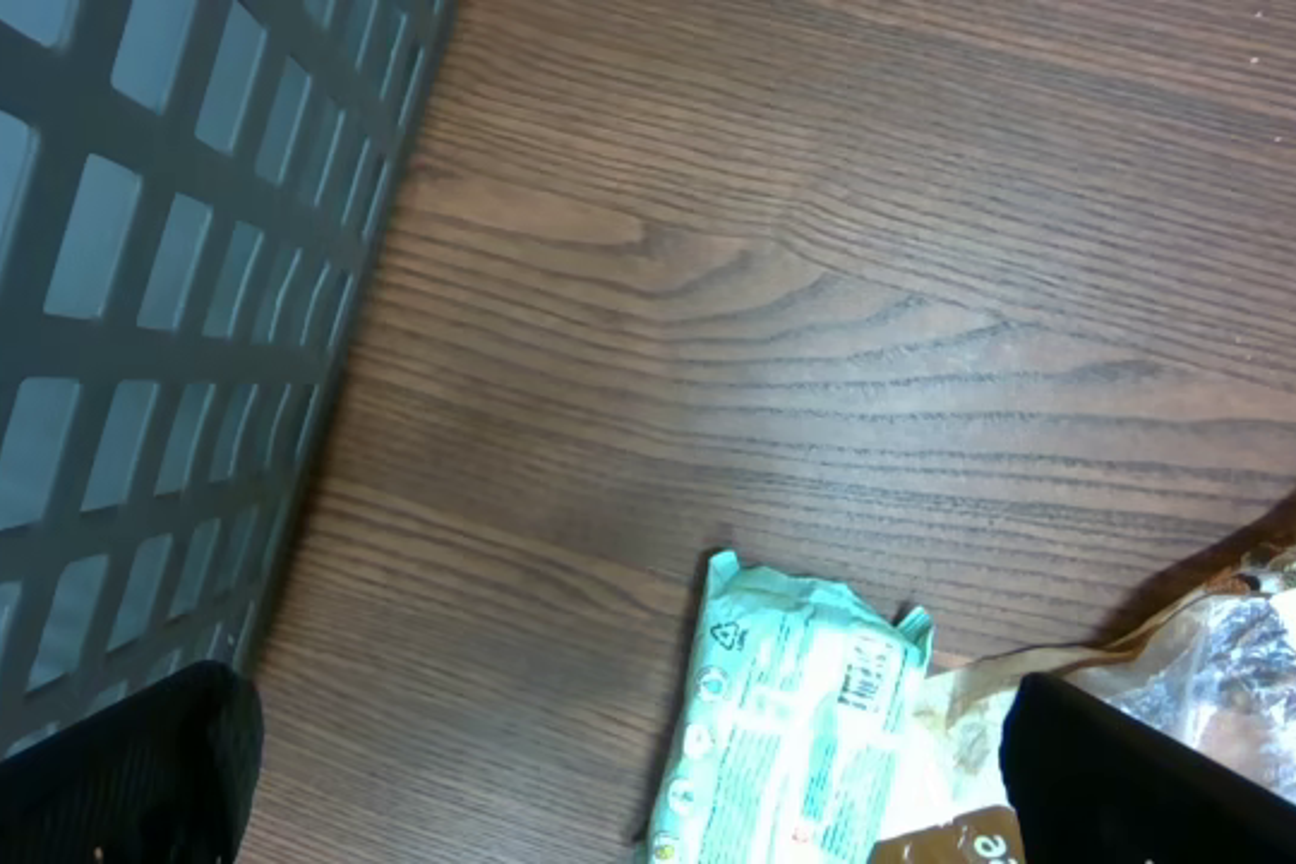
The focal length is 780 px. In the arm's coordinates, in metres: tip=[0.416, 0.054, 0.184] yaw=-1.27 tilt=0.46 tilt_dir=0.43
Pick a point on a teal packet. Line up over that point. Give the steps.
Teal packet: at (805, 673)
Where the gripper would land: (650, 528)
Error right in the picture ~ 0.052 m
Error up in the picture ~ -0.045 m
Picture right, in the arm's axes = (cos(yaw), sin(yaw)) = (cos(-1.27), sin(-1.27)) = (0.296, -0.955)
Picture up, in the arm's axes = (-sin(yaw), cos(yaw)) = (0.955, 0.296)
Move = error right * picture right + error up * picture up = 0.052 * (0.296, -0.955) + (-0.045) * (0.955, 0.296) = (-0.028, -0.063) m
Goal = tip + move = (0.416, 0.054) + (-0.028, -0.063) = (0.388, -0.009) m
Distance to move = sqrt((-0.028)**2 + (-0.063)**2) = 0.069 m
Lined up to begin with (within 0.02 m)? 0.069 >= 0.02, so no
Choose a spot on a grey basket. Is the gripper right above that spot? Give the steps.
Grey basket: at (128, 157)
Where the gripper would land: (650, 528)
Error right in the picture ~ -0.084 m
Error up in the picture ~ 0.080 m
Picture right, in the arm's axes = (cos(yaw), sin(yaw)) = (cos(-1.27), sin(-1.27)) = (0.296, -0.955)
Picture up, in the arm's axes = (-sin(yaw), cos(yaw)) = (0.955, 0.296)
Move = error right * picture right + error up * picture up = -0.084 * (0.296, -0.955) + 0.080 * (0.955, 0.296) = (0.052, 0.104) m
Goal = tip + move = (0.416, 0.054) + (0.052, 0.104) = (0.468, 0.158) m
Distance to move = sqrt(0.052**2 + 0.104**2) = 0.116 m
Lined up (within 0.02 m)? 0.116 >= 0.02, so no
